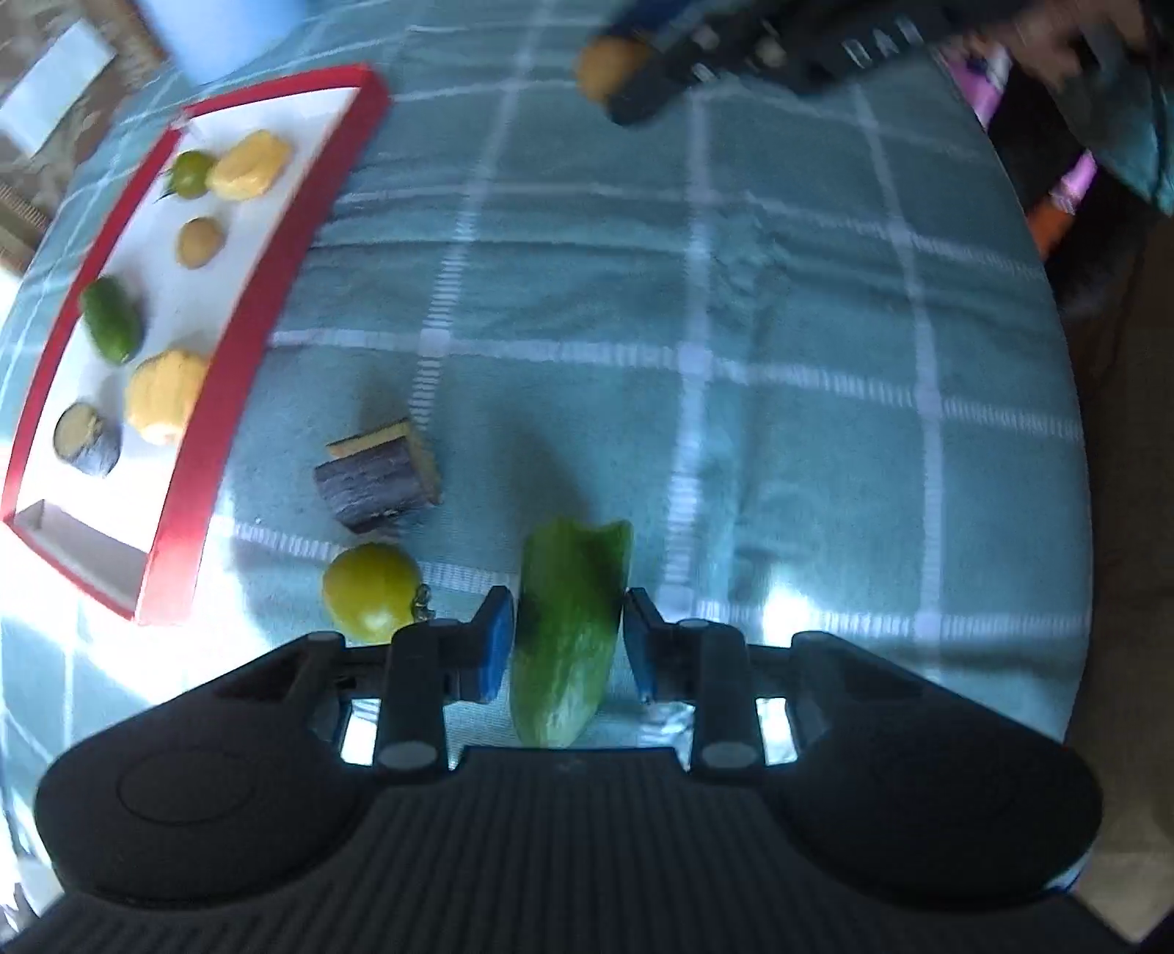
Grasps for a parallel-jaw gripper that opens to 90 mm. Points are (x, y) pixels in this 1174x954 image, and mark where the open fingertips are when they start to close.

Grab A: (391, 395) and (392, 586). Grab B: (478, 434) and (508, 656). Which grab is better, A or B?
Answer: A

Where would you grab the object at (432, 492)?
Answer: [[324, 506], [464, 463]]

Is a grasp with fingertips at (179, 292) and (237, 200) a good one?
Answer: No

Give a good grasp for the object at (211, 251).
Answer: [[171, 258], [250, 229]]

